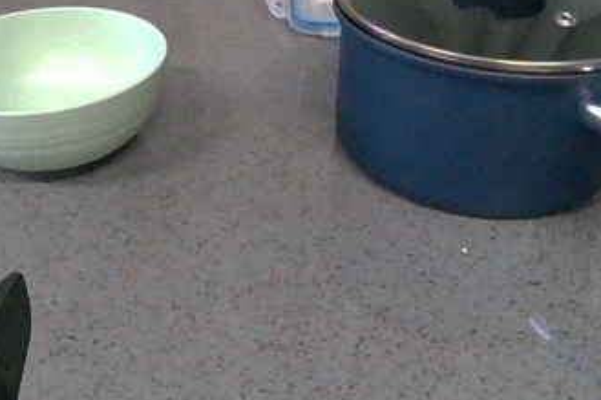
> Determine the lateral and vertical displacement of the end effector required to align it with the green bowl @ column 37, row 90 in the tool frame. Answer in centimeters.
It's 14.2 centimeters to the left and 13.2 centimeters down in the gripper's frame.
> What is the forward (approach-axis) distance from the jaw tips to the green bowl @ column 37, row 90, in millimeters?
Roughly 322 millimeters.
